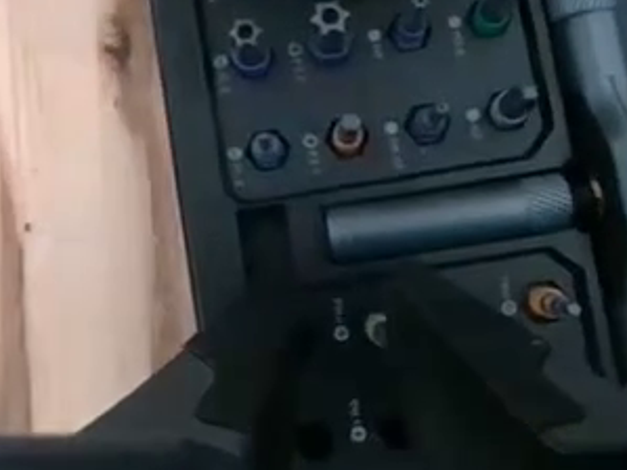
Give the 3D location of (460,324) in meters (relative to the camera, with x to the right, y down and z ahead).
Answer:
(0.018, 0.011, 0.084)

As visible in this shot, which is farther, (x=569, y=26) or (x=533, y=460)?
(x=569, y=26)

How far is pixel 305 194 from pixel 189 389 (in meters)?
0.07

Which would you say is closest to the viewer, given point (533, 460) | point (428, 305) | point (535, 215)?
point (533, 460)

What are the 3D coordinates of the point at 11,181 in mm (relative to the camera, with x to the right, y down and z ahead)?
(-65, -12, 143)

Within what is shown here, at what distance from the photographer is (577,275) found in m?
0.13

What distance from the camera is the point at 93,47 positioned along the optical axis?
0.15 m

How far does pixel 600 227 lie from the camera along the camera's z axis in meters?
0.13

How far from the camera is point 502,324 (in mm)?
85

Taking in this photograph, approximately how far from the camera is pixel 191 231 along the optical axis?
12.9 cm

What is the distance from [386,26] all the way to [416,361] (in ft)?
0.22

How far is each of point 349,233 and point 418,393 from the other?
3.9cm

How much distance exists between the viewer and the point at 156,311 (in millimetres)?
141

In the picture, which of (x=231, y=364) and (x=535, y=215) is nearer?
(x=231, y=364)

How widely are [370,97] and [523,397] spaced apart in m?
0.07

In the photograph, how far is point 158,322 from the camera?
141 mm

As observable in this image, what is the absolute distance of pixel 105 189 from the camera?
0.14 m

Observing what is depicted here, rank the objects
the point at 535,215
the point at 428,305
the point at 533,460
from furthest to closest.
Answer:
the point at 535,215, the point at 428,305, the point at 533,460

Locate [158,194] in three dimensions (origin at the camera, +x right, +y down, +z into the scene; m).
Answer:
(-0.033, -0.009, 0.143)

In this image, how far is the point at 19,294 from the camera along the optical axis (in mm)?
141

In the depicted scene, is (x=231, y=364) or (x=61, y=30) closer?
(x=231, y=364)

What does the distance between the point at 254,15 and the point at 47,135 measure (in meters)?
0.05

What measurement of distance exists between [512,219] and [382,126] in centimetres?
2.9
